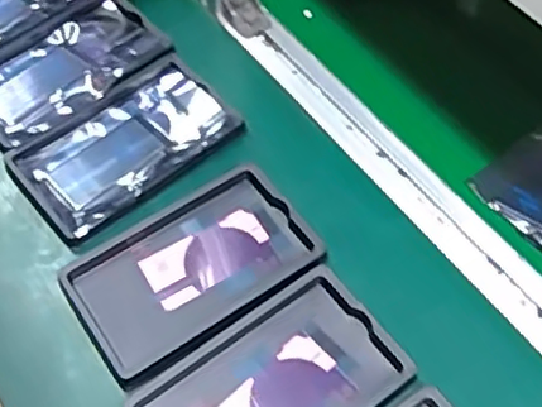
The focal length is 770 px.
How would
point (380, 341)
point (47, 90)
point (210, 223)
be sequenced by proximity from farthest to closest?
1. point (47, 90)
2. point (210, 223)
3. point (380, 341)

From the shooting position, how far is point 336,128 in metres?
0.60

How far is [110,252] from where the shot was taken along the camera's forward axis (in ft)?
1.71

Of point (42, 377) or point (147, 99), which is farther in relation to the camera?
point (147, 99)

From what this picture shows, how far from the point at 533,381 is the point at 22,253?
13.53 inches

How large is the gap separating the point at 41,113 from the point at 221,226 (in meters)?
0.17

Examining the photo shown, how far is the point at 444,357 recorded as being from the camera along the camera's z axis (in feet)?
1.64

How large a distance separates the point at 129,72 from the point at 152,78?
19mm

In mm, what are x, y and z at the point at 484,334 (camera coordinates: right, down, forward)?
(138, 84, 512)

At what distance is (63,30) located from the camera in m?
0.62

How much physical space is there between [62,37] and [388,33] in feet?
0.98

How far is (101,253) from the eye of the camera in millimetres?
517

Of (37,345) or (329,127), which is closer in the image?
(37,345)

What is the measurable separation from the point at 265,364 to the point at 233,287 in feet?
0.18

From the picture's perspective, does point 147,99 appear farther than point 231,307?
Yes

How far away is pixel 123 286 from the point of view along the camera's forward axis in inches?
20.29

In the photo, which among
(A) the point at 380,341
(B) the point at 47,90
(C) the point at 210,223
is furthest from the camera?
(B) the point at 47,90

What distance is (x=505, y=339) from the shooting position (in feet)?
1.68

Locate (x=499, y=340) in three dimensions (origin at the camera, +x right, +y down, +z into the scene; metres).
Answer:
(0.147, 0.088, 0.510)

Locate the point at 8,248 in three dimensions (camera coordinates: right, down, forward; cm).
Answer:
(-18.2, 3.1, 52.3)

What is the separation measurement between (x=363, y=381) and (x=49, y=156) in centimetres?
27.4

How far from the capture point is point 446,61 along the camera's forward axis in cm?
74.1

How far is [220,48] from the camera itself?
639 mm
